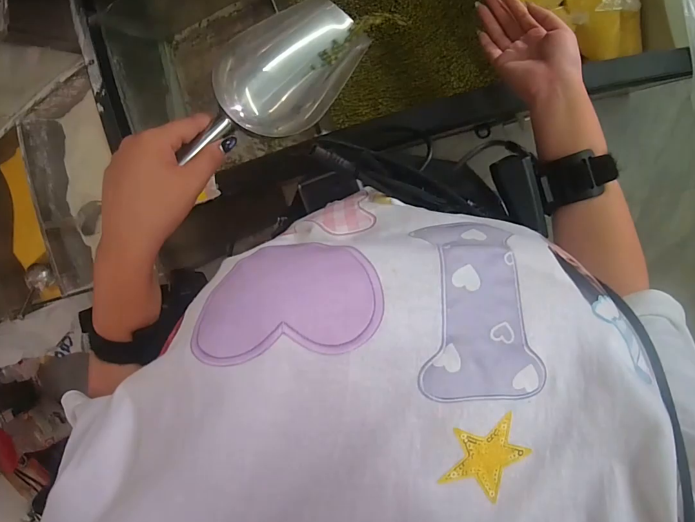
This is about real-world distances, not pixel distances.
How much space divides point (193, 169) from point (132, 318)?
117mm

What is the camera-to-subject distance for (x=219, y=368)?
0.145 metres

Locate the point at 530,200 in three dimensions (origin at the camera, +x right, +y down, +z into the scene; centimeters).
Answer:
(14.7, -4.5, 29.0)

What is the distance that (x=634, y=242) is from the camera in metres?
0.259

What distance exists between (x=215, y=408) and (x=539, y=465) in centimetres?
12.7

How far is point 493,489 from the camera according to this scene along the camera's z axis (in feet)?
0.412

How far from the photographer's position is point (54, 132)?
2.171 ft

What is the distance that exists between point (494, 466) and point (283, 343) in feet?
0.315

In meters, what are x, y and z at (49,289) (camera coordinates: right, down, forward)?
(-0.676, 0.076, 0.722)

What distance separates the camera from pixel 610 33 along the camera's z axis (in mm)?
414

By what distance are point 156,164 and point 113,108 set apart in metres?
0.369

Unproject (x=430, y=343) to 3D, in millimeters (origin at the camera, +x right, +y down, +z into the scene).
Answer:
(32, 31, 149)

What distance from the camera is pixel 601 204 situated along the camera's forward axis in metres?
0.259

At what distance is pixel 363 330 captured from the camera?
152 mm

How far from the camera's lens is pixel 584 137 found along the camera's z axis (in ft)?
0.863

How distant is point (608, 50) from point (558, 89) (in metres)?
0.334

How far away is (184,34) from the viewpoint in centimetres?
62.6
